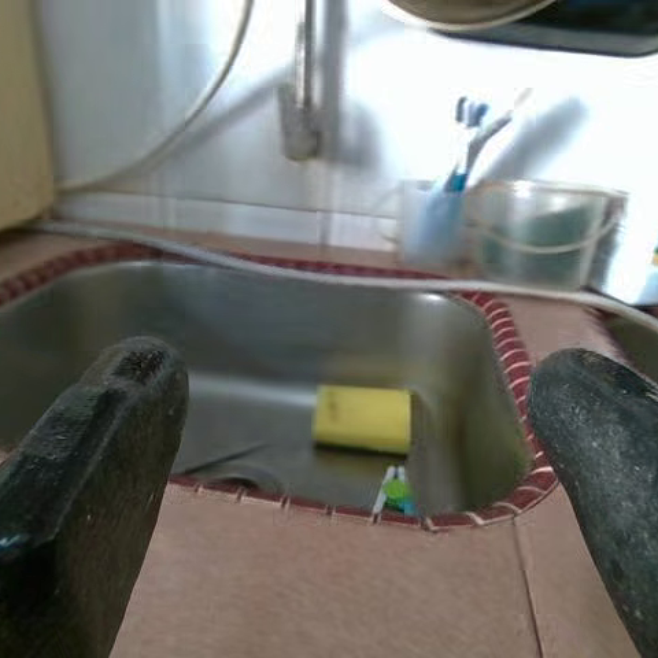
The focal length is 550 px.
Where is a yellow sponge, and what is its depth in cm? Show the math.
Position in the image: (366, 418)
Endpoints: (314, 416), (410, 422)
Apparent size = sqrt((410 - 314)^2 + (422 - 416)^2) = 96 px
Actual size ≈ 9.3 cm
Distance from the camera = focal length * actual size / apparent size = 550 * 9.3 / 96 = 53.3 cm
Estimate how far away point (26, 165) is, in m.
0.554
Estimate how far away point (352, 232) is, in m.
0.609
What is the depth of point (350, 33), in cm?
53.6
